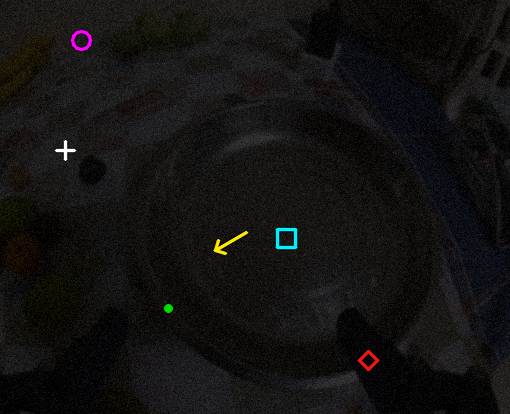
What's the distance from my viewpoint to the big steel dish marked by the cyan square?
19.7 centimeters.
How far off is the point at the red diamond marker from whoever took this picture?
7.4 centimeters.
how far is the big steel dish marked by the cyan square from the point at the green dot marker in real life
10.4 centimeters.
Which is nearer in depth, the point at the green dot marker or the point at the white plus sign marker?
The point at the green dot marker.
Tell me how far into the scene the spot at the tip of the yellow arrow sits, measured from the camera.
18.5 centimeters.
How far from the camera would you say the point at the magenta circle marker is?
38.0 centimeters.
